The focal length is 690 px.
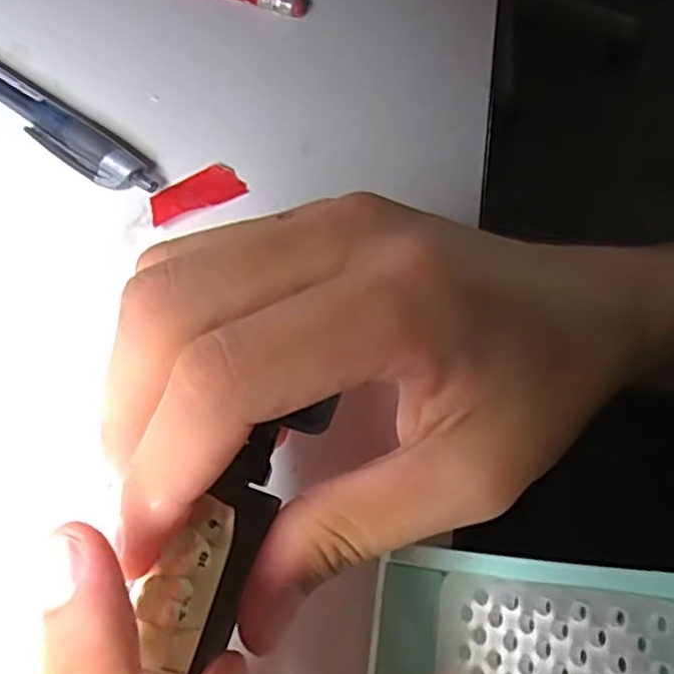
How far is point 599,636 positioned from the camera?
160 millimetres

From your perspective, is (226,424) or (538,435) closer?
(226,424)

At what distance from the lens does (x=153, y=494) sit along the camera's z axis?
130mm

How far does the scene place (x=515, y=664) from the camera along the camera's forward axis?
0.17m

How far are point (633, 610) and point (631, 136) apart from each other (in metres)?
1.48

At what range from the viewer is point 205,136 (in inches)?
9.50

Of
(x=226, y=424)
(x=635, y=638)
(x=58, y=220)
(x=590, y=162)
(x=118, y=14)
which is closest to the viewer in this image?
(x=226, y=424)

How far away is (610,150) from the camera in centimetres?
144.4

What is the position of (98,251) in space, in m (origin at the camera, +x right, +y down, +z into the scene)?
(-0.082, -0.029, 0.232)

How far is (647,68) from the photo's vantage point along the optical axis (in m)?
1.41

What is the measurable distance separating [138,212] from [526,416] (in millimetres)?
147

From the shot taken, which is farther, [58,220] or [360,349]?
[58,220]

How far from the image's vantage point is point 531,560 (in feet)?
0.58

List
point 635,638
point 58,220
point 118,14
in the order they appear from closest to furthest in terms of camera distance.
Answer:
1. point 635,638
2. point 58,220
3. point 118,14

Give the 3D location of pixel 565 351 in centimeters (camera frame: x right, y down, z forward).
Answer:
(5.4, 0.3, 16.6)

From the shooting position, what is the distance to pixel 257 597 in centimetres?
14.9

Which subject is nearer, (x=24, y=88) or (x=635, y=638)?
(x=635, y=638)

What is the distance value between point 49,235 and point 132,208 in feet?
0.10

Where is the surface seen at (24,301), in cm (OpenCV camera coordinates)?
(-10.4, -1.2, 22.6)

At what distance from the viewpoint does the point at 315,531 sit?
15.3cm

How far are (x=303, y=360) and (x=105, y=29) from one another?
0.20m

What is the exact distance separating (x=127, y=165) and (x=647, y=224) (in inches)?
58.02
